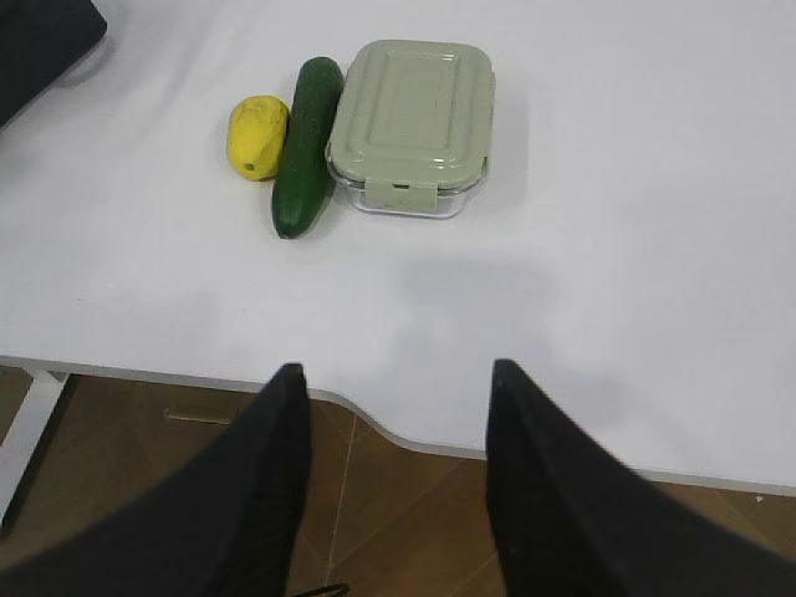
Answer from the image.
The Euclidean distance from the gripper fingertips to the lemon is 35.2 cm.
Seen from the camera, the cucumber lies at a depth of 41.5 cm.
Relative to my fingers, the cucumber is on my left.
